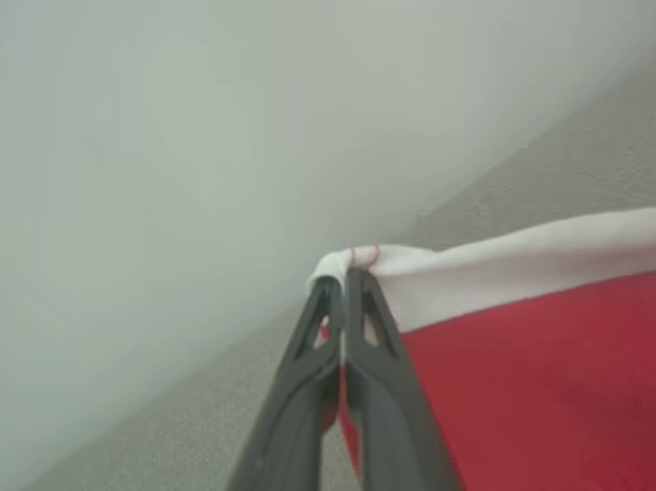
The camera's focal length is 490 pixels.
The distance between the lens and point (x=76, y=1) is 37cm.
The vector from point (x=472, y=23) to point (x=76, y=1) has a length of 37cm.
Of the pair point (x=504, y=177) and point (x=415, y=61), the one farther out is point (x=415, y=61).
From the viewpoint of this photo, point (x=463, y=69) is 52cm away.
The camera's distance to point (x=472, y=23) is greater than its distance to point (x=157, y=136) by 8cm.
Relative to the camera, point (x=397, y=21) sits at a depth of 47cm.
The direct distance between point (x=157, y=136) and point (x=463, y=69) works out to 32cm.
